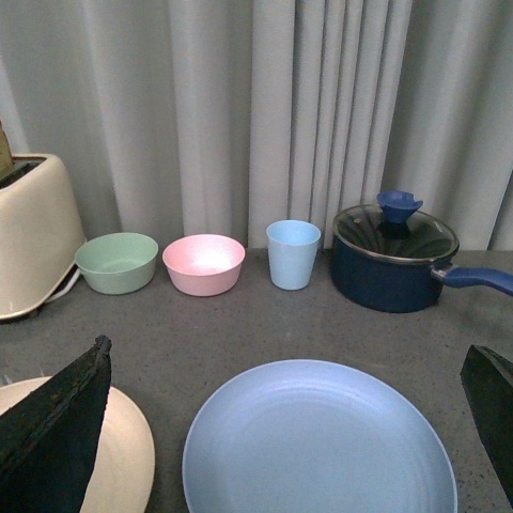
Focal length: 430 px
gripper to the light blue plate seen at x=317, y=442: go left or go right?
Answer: Right
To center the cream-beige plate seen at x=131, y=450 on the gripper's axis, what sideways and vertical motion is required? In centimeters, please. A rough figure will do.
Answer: Left 11 centimeters and down 25 centimeters
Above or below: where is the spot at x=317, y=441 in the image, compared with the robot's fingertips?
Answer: Below
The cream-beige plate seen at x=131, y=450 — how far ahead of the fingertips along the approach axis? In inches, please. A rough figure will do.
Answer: 6 inches
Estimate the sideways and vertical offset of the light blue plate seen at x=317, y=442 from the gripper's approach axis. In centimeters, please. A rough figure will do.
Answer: Right 6 centimeters and down 27 centimeters
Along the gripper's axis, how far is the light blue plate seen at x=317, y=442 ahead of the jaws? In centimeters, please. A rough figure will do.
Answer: 18 centimeters
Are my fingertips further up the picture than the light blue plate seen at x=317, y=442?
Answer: Yes
